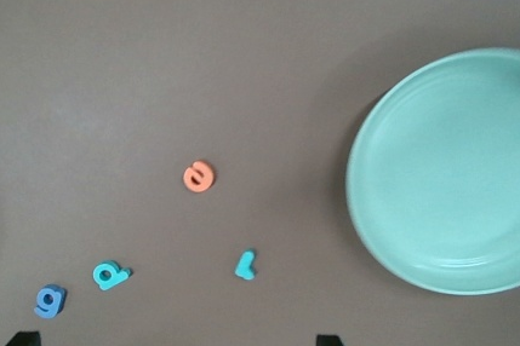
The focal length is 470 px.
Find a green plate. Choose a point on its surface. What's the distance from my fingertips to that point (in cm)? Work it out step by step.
Where the fingertips would meet: pixel (183, 345), depth: about 16.4 cm
Green plate: pixel (473, 176), depth: about 39.0 cm
Forward = object depth - fingertip depth = 39.0 - 16.4 = 22.6 cm
Right of the fingertips: about 22.8 cm
Down from the fingertips: about -5.9 cm
Total distance = sqrt(forward^2 + right^2 + down^2) = sqrt(22.6^2 + 22.8^2 + (-5.9)^2) = 32.6 cm
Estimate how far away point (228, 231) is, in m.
0.428
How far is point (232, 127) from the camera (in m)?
0.408
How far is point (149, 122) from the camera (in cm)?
41.5
